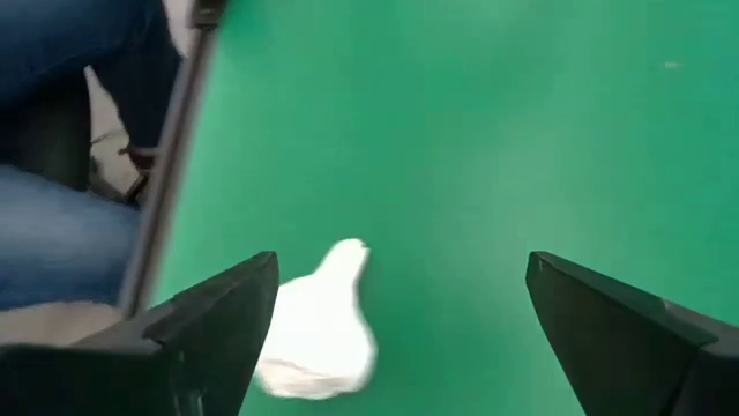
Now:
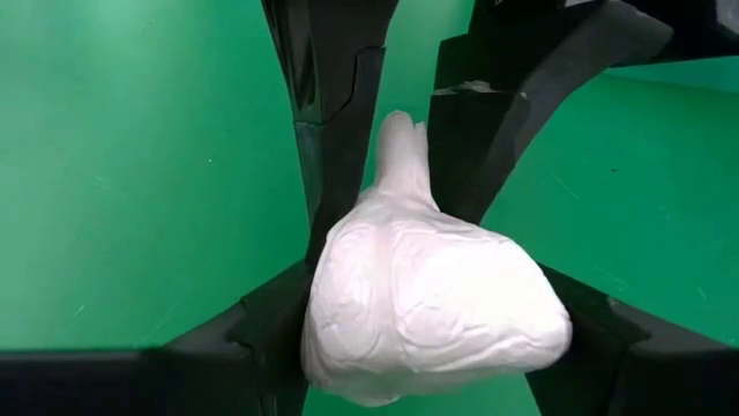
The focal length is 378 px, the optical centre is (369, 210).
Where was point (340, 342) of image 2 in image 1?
moved
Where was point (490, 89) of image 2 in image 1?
out of view
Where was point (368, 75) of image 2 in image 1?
moved
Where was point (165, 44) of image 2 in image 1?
out of view
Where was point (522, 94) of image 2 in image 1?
out of view
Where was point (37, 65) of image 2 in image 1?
out of view
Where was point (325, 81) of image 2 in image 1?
moved
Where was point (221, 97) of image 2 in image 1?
out of view
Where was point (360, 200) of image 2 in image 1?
moved
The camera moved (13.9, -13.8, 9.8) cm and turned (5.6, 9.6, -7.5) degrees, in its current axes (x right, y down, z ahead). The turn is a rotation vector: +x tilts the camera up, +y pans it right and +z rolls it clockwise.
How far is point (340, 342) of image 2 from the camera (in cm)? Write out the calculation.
Same point in image 1: it moved, so can't triangulate
Depth by eye ≈ 6.8 cm
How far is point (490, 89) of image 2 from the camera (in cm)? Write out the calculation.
Same point in image 1: out of view, so can't triangulate
Depth by eye ≈ 10.5 cm
